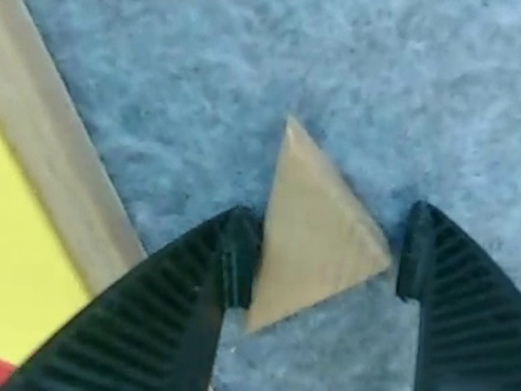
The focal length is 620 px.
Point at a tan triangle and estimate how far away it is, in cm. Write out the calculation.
Pixel: (313, 231)
Endpoints: (264, 222), (388, 246)
Size in pixels = sqrt((388 - 264)**2 + (246 - 222)**2) = 126 px
Real size ~ 2.5 cm
Distance = focal length * real size / size in pixels = 620 * 2.5 / 126 = 12.3 cm
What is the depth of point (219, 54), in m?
0.11
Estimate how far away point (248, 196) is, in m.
0.12
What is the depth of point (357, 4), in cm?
10.4
